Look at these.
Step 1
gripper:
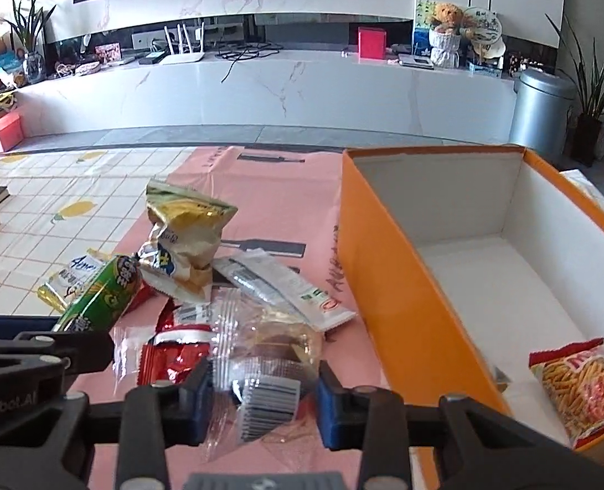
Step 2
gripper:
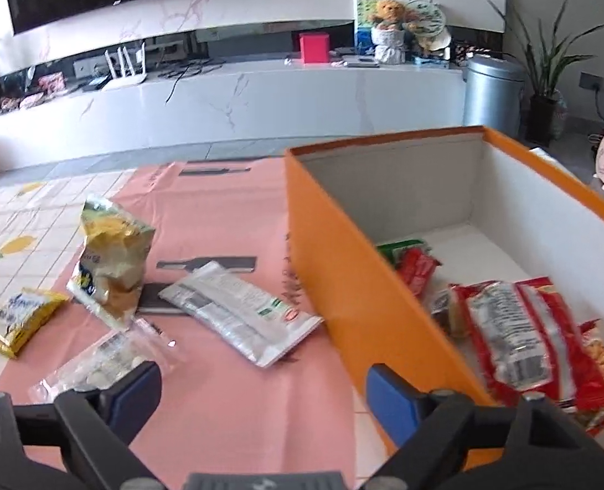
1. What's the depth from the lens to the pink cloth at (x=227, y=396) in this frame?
around 271 mm
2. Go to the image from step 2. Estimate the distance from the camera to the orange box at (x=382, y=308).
around 207 mm
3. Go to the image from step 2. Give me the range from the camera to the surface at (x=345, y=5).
around 1648 mm
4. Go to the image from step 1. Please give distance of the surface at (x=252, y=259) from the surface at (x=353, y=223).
around 107 mm
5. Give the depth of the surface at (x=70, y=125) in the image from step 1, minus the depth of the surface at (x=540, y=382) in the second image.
1678 mm
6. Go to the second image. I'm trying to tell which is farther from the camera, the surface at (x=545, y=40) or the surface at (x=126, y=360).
the surface at (x=545, y=40)
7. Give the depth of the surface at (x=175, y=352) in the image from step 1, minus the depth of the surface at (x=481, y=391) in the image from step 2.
138 mm
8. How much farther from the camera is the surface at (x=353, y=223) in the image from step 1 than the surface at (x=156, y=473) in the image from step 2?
139 mm
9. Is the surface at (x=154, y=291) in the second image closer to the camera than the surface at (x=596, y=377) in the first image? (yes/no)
no
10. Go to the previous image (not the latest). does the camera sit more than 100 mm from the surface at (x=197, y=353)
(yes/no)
yes
